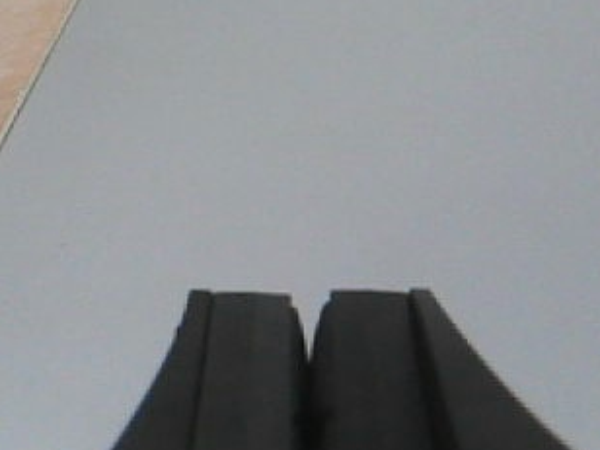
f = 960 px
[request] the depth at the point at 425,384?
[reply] About 12 cm
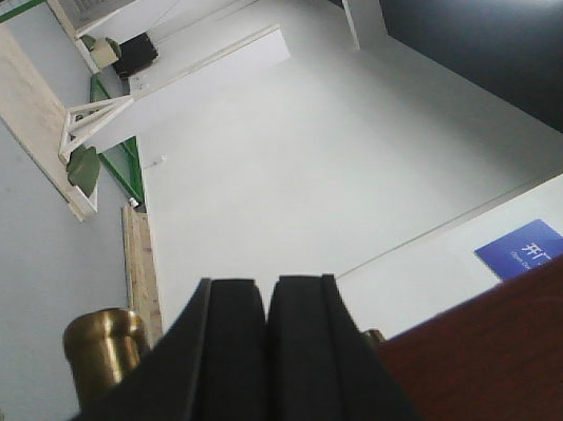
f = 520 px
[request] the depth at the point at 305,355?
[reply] About 9 cm
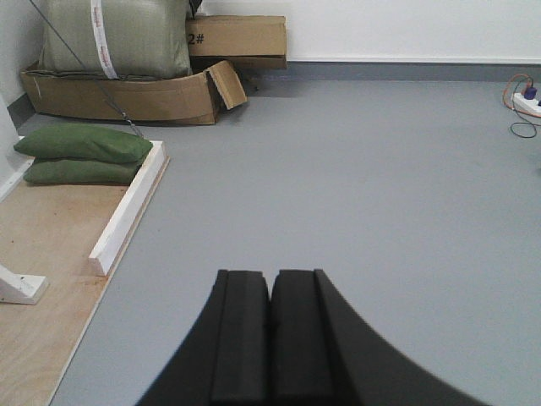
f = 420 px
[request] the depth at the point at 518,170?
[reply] About 169 cm
